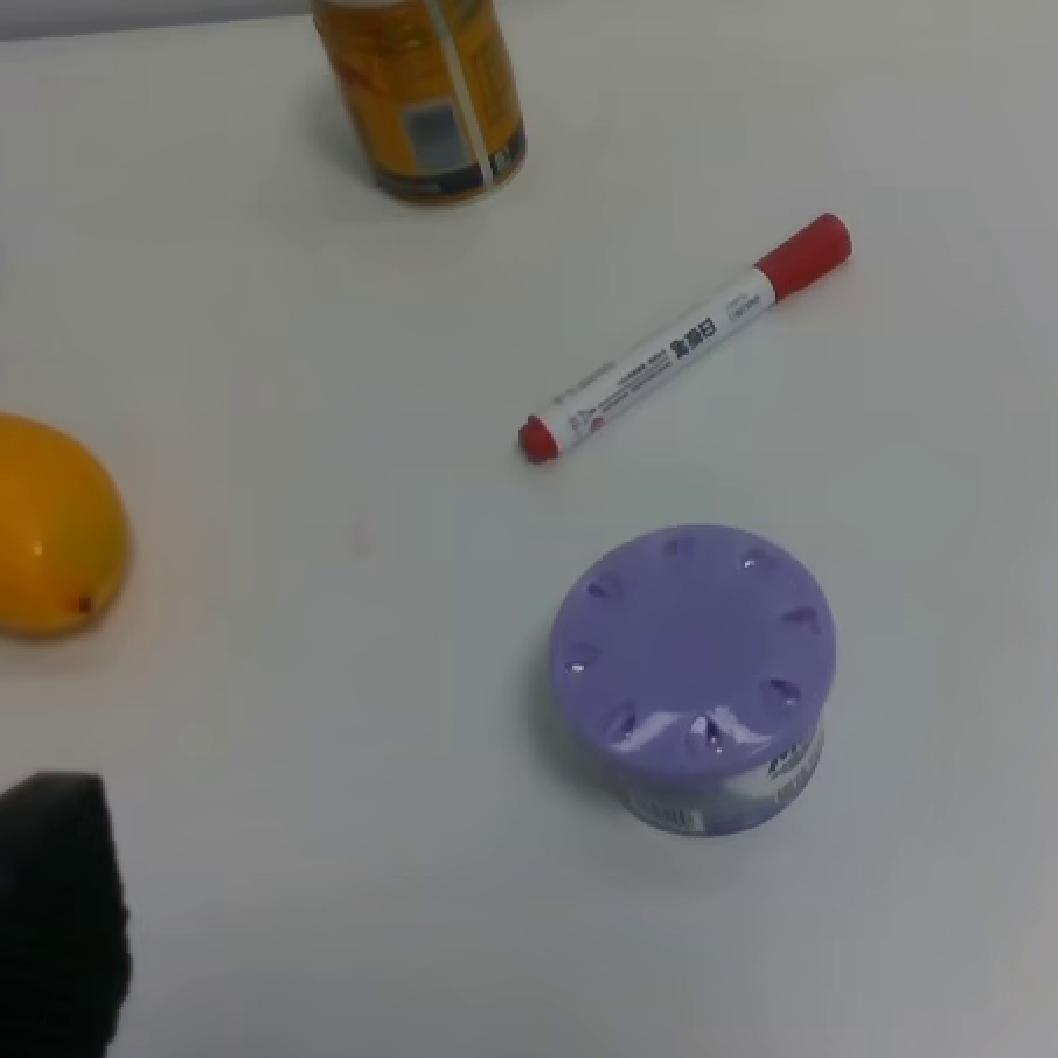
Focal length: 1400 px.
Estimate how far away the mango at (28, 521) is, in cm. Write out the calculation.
Real size ≈ 6.6 cm
Edge pixels: (28, 421), (28, 634)
Size in the image = 634 - 421 = 213 px
Depth = focal length × real size / size in the image = 1400 × 6.6 / 213 = 43.4 cm
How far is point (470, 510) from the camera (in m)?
0.458
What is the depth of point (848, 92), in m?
0.562
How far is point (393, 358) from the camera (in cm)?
50.3
